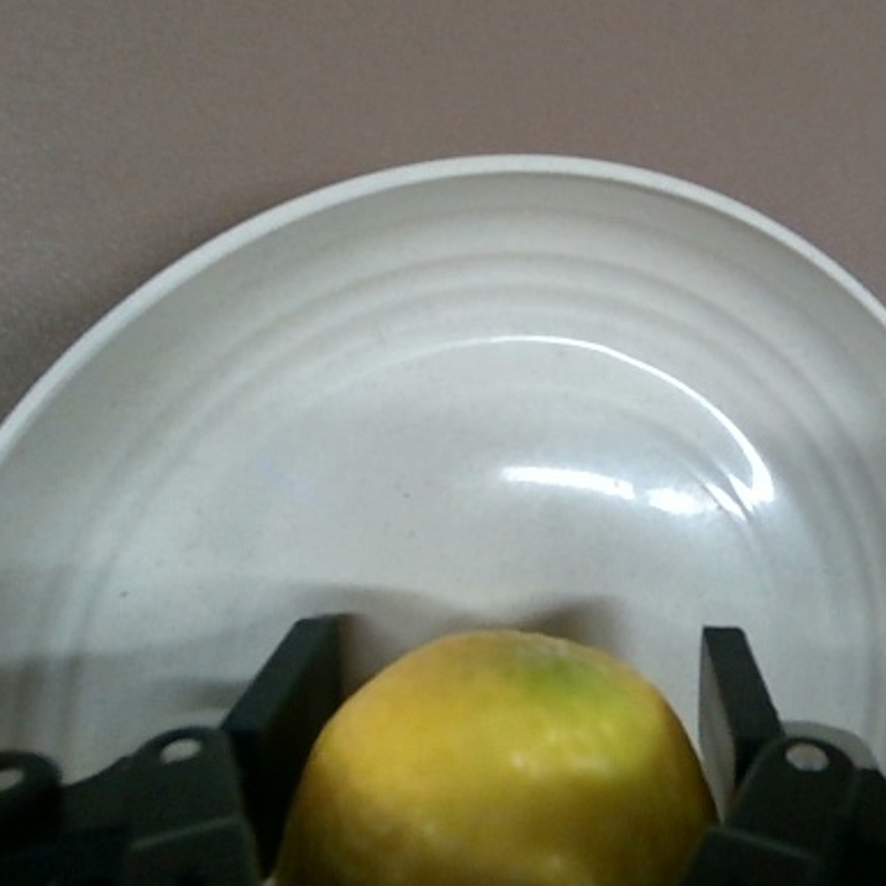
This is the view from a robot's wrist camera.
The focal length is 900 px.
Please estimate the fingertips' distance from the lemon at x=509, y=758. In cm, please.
5.0cm
